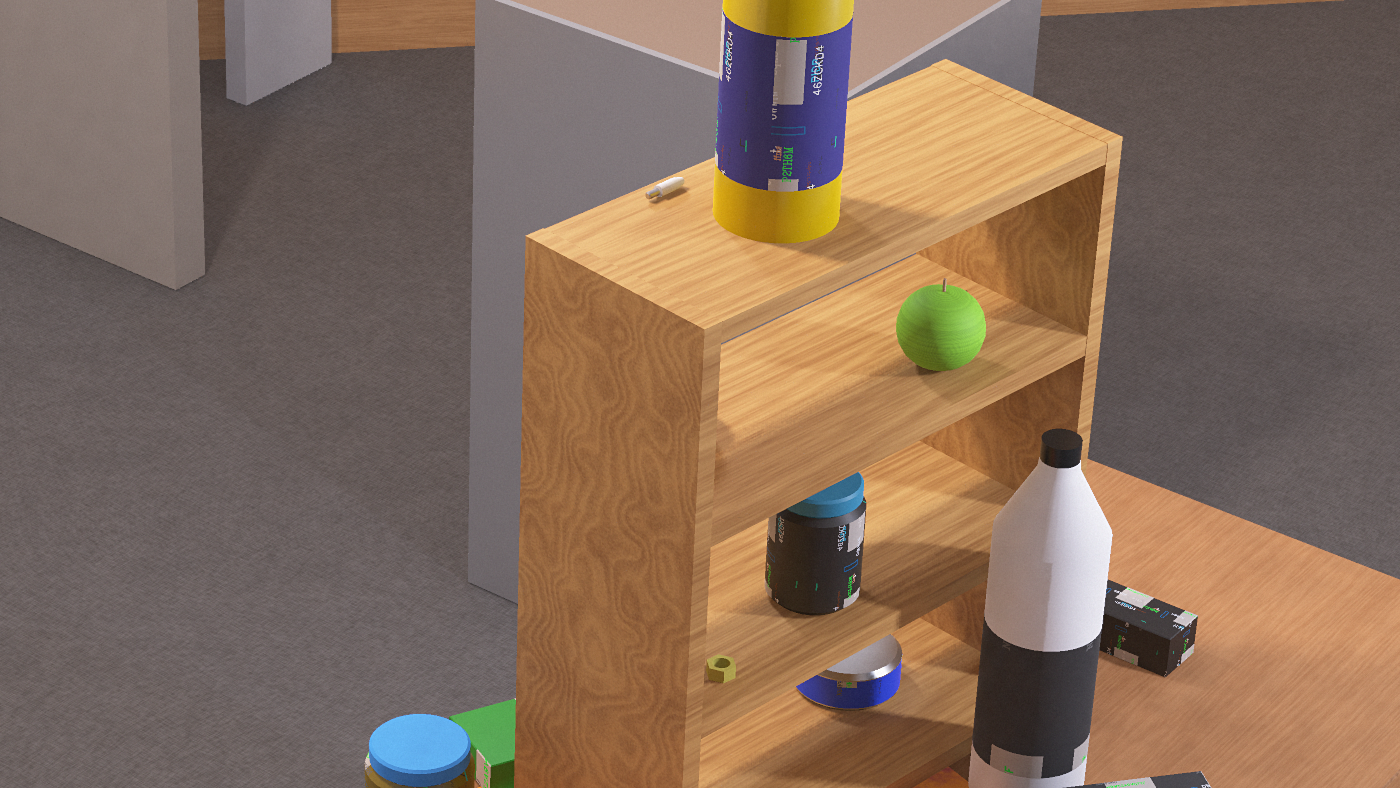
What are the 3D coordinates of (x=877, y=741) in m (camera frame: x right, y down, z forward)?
(0.137, 0.268, 2.922)

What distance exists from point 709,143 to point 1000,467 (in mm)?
1201

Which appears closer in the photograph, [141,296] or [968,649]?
[968,649]

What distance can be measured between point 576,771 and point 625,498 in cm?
25.6

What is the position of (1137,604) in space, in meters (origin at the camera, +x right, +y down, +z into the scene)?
(0.354, 0.170, 3.068)

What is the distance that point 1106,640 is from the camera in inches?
120.74

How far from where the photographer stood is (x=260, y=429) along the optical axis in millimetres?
4882

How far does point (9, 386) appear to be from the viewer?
16.238 feet

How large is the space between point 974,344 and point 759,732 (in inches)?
14.84

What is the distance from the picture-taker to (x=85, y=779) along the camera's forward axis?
13.845ft

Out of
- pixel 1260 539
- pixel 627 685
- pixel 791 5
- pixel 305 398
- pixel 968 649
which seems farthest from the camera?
pixel 305 398

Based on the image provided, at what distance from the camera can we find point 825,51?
2531 millimetres

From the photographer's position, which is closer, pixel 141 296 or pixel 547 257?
pixel 547 257

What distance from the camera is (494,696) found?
4391 mm

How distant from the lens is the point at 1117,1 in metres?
6.100

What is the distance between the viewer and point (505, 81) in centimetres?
422.2

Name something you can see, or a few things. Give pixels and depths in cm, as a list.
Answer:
- jar (419, 754): 271.6 cm
- bottle (1041, 627): 278.1 cm

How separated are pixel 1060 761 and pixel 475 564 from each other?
71.11 inches
